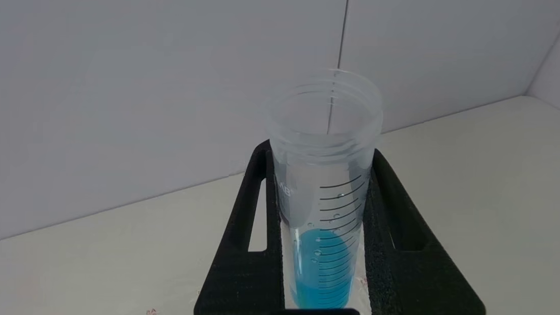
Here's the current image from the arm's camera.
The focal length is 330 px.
- What's the camera depth reading for pixel (221, 152) (metres)?
- 0.394 meters
- How far off is pixel (313, 41) from pixel (213, 81) (metres)?
- 0.112 meters
- I want to know how far pixel (494, 284) is from the camera. Measure in metres.
- 0.319 meters
- What distance separates pixel (182, 113) from the camera (metres)?
- 0.341 meters
